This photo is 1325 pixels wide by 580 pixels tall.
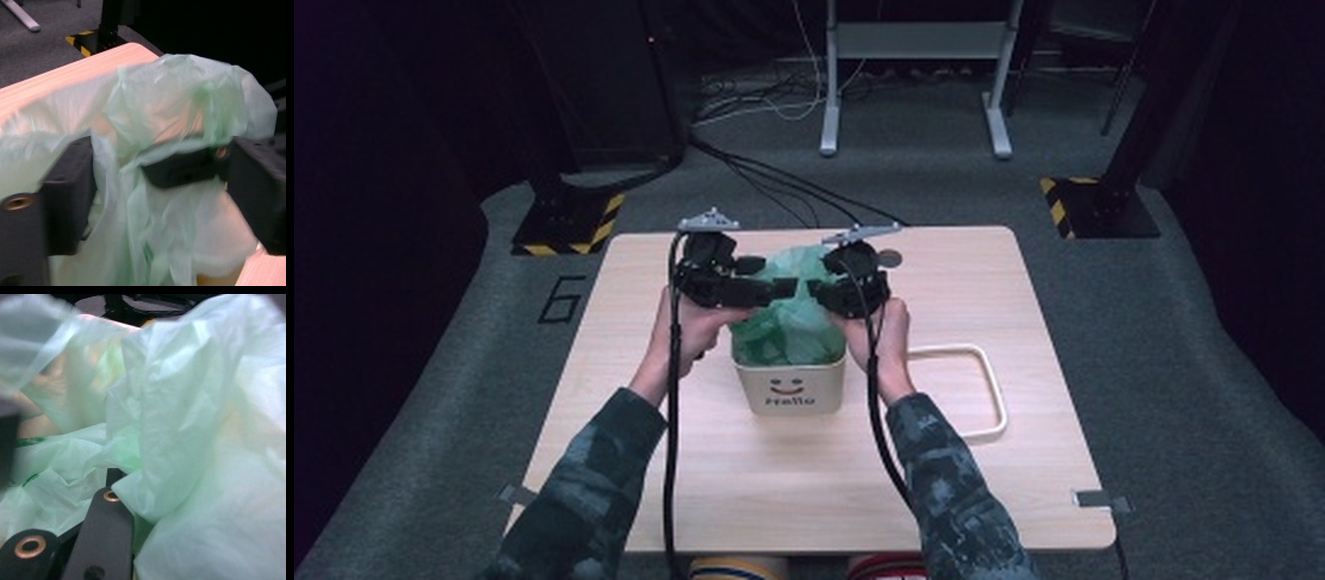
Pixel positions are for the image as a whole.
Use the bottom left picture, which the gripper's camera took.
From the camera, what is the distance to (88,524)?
0.07 metres

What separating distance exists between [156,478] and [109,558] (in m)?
0.03

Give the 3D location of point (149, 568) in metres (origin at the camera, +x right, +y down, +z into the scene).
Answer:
(0.002, 0.035, 0.069)

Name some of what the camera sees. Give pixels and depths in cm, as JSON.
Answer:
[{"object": "wrinkled bag", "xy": [228, 442], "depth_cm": 9.5}]

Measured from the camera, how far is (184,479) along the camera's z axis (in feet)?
0.27

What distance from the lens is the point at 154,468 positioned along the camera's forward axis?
0.08m

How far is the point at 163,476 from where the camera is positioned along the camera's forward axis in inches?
3.16

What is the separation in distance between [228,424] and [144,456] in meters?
0.04

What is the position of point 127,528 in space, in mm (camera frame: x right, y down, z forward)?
(-4, 23, 67)

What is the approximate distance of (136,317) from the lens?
5.459 feet

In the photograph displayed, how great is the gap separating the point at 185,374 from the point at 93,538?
0.195 feet

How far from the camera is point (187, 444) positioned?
8.5 cm

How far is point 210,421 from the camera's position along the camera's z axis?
90 mm

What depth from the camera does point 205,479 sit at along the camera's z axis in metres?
0.09
